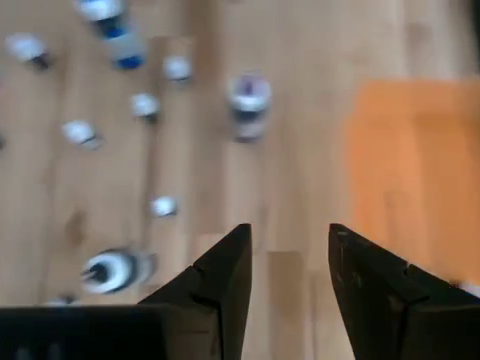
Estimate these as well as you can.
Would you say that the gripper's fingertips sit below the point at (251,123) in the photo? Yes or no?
Yes.

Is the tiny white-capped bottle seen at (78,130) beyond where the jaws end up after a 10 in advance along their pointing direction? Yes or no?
No

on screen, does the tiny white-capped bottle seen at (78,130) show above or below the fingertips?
In the image, the tiny white-capped bottle seen at (78,130) is above the fingertips.

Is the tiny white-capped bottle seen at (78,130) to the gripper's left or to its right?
With the gripper as reference, the tiny white-capped bottle seen at (78,130) sits to the left.

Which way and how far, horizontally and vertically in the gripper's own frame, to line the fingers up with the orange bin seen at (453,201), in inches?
To center the orange bin seen at (453,201) on the tool axis, the gripper moves 8.3 in to the right and 3.8 in down.

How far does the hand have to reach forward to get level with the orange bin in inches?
Moving straight along its axis, the tool tip reaches the level of the orange bin after 9.5 in.

